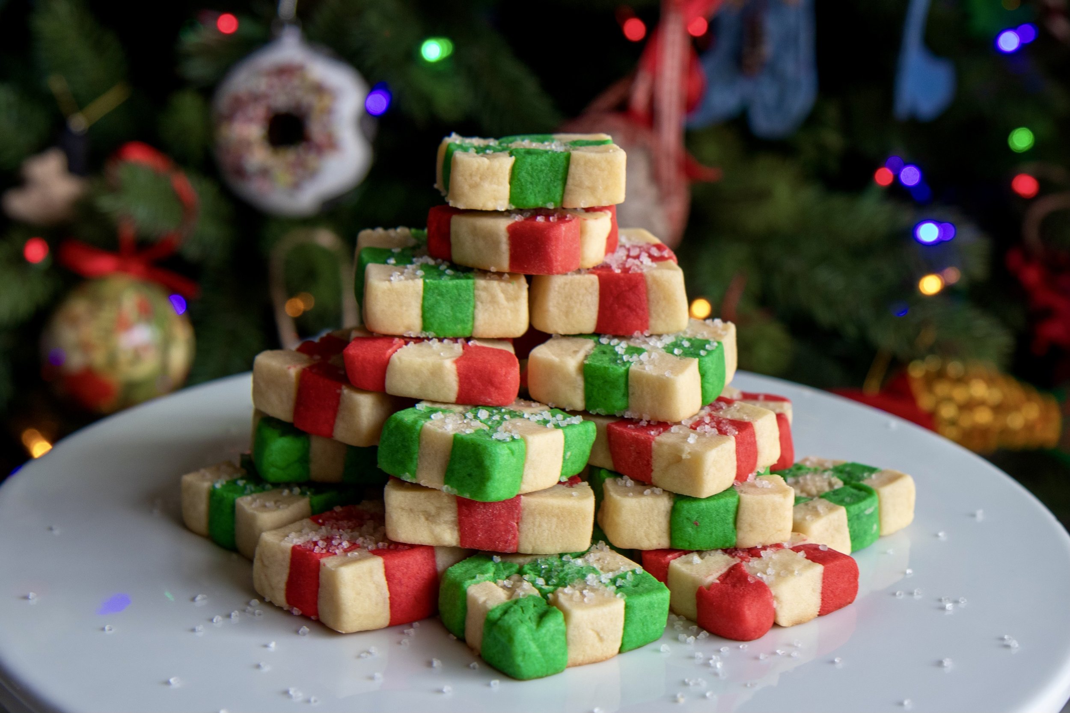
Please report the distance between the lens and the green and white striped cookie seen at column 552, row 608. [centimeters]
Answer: It's 39.0 centimeters away.
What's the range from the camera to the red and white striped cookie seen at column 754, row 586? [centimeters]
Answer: About 40.0 centimeters from the camera.
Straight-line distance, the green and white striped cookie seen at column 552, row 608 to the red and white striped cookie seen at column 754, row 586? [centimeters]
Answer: Close to 5.2 centimeters.
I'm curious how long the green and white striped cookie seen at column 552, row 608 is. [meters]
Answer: About 0.056 meters, I think.
